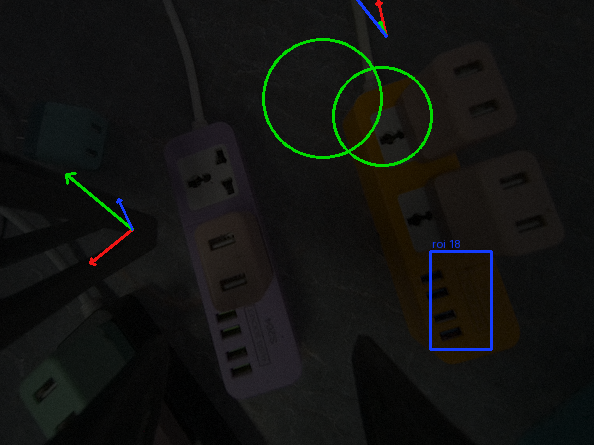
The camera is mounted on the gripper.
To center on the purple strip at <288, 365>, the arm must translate right.
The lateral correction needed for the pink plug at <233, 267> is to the left.
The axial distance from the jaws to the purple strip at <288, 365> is 3.8 centimeters.
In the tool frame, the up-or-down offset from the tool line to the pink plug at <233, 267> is 0.7 centimeters up.
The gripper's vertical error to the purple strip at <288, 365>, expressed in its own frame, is 6.6 centimeters down.
